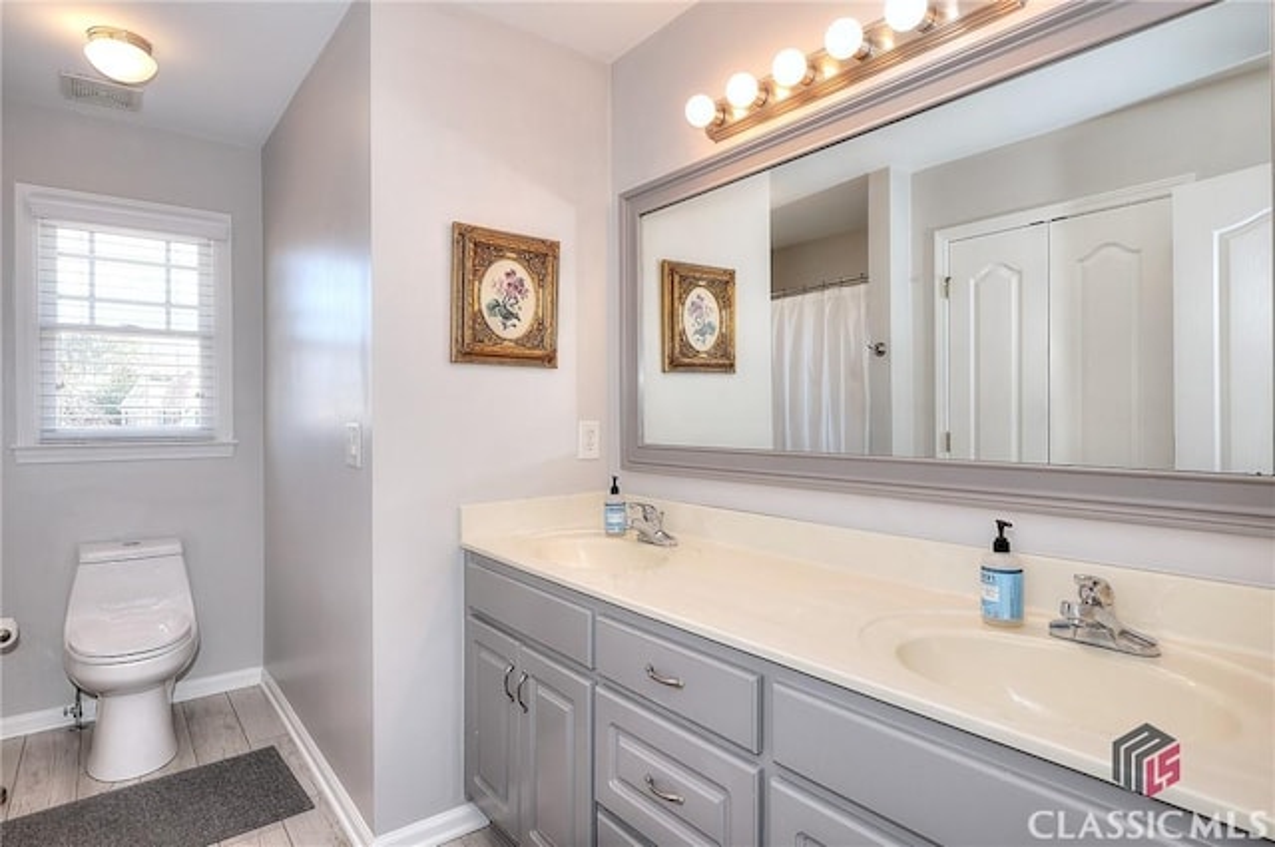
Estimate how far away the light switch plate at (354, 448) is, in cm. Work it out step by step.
Endpoints: (354, 422), (353, 468)
True span ≈ 13.4 cm
Span in pixels = √((354 - 353)² + (468 - 422)²) = 46 px
Focal length ≈ 680 px
Depth = focal length × true span / span in pixels = 680 × 13.4 / 46 = 198.1 cm
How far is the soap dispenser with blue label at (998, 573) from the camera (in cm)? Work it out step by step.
Endpoints: (1002, 519), (1001, 626)
True span ≈ 19.1 cm
Span in pixels = √((1002 - 1001)² + (626 - 519)²) = 107 px
Depth = focal length × true span / span in pixels = 680 × 19.1 / 107 = 121.4 cm
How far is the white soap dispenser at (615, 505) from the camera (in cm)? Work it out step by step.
Endpoints: (615, 475), (615, 536)
True span ≈ 18.9 cm
Span in pixels = 536 - 475 = 61 px
Depth = focal length × true span / span in pixels = 680 × 18.9 / 61 = 210.7 cm
